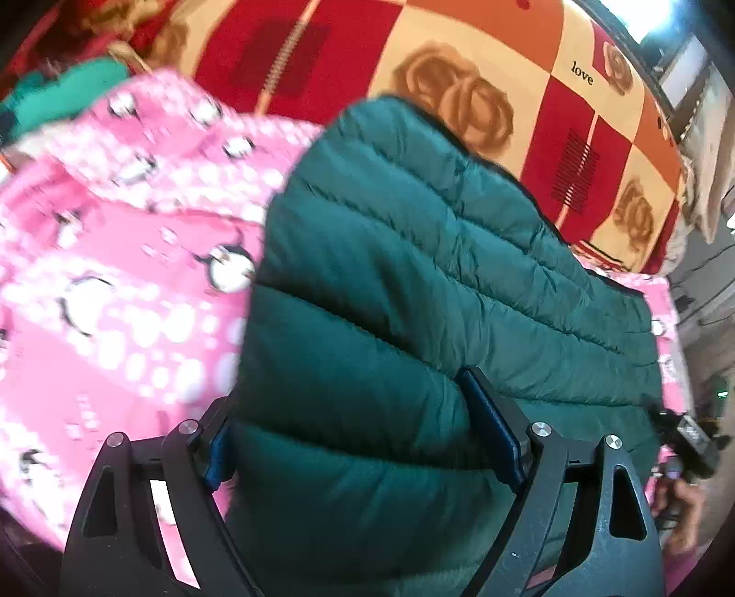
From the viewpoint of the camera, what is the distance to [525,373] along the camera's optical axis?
0.11 m

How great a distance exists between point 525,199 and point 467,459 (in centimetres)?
15.6

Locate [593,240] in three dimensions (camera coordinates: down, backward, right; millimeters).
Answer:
(-123, -425, 465)

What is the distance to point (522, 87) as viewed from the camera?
29.6 centimetres

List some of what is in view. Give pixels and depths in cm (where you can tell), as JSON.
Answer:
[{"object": "pink penguin-print blanket", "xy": [114, 299]}, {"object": "dark green quilted puffer jacket", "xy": [414, 299], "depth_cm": 10.0}]

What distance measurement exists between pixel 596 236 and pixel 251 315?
62.8 centimetres

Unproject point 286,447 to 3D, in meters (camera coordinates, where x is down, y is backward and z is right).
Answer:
(0.040, -0.068, -0.021)

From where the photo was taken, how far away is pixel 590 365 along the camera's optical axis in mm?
127

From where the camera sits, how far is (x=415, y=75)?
29.7 cm

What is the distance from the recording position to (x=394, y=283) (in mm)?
98

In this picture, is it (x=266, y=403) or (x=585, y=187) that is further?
(x=585, y=187)

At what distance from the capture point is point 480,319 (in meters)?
0.12

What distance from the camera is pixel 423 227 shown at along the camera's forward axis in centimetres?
11.7

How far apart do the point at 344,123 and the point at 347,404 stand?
4.89 inches

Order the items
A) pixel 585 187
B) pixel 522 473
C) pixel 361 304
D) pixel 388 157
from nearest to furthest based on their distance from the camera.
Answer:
pixel 522 473
pixel 361 304
pixel 388 157
pixel 585 187

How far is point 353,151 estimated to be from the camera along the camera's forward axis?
11.5 centimetres

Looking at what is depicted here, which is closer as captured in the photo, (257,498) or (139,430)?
(257,498)

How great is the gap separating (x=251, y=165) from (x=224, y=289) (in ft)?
0.46
